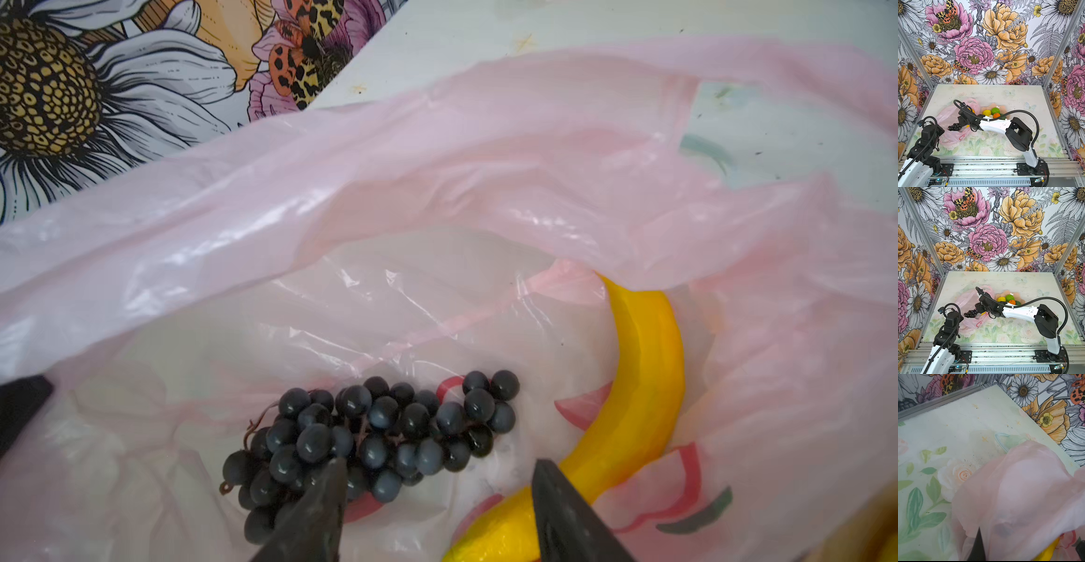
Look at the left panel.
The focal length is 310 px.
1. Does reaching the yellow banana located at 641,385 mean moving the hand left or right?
right
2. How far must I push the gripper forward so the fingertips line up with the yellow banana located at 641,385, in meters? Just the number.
0.047
